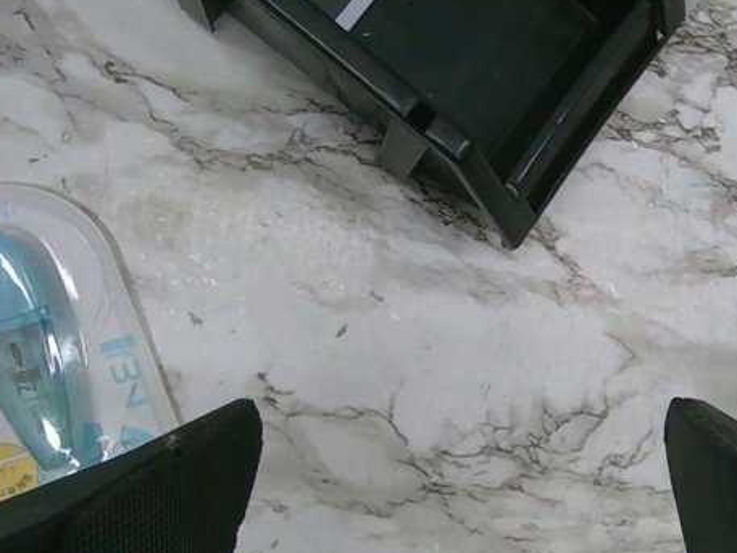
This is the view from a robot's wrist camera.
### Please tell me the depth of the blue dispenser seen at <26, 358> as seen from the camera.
26.4 centimetres

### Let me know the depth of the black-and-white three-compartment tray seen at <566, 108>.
25.2 centimetres

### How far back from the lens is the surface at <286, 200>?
28.9 centimetres

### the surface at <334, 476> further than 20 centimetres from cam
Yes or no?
yes

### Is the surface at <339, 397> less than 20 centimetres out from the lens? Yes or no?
no

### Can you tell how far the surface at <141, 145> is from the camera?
28.6 centimetres

